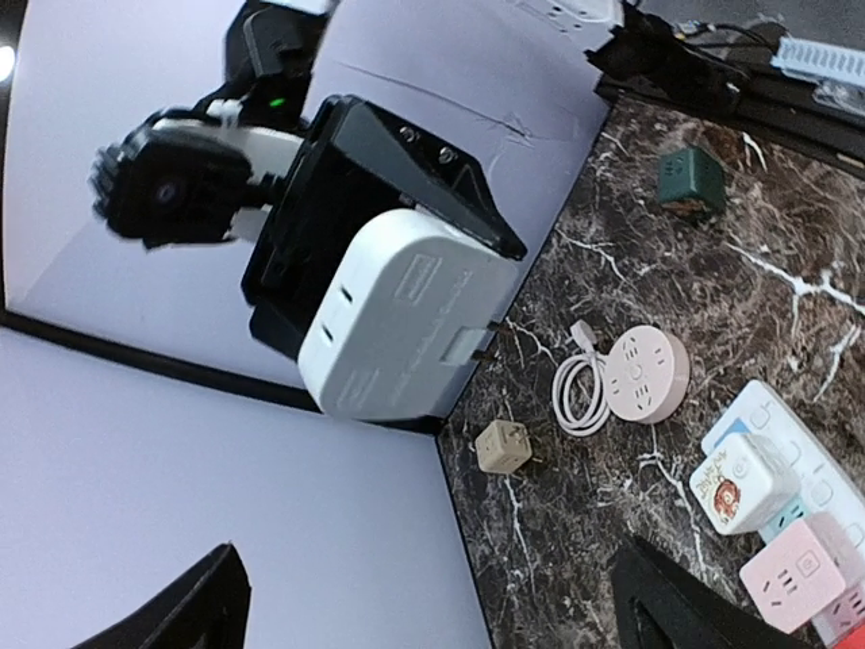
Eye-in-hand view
For 'the gripper does not have the green plug on its ___ side' to be accurate in the camera view, which word goes in the blank, left or right? Format: JSON

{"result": "left"}

Moving sideways at a steady speed, the white cube near <746, 480> would exit the picture slowest by heading which way, left or right? Format: JSON

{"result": "left"}

Would shoving the green plug leftward bring it closer to the middle of the picture? Format: JSON

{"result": "yes"}

For someone facing the lens head-on, which arm, right or left, would have to reach across their body to touch the white cube near <746, 480>? Format: JSON

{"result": "right"}

If the green plug were picked up and set down right beside the white cube near <746, 480>, would it have moved mostly away from the camera or toward the camera? Format: JSON

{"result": "toward the camera"}

